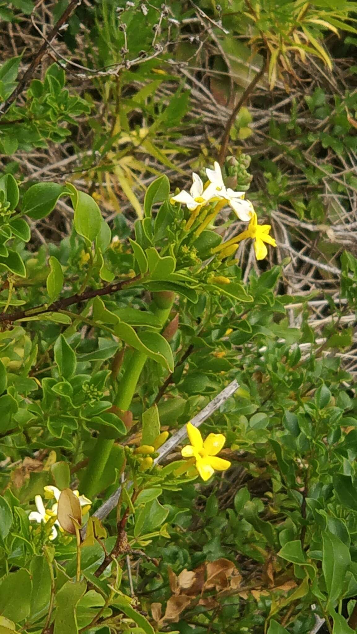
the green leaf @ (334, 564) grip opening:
25 mm.
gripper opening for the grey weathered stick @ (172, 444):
10 mm.
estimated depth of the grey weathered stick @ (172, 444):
850 mm.
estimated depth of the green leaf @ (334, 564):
798 mm.
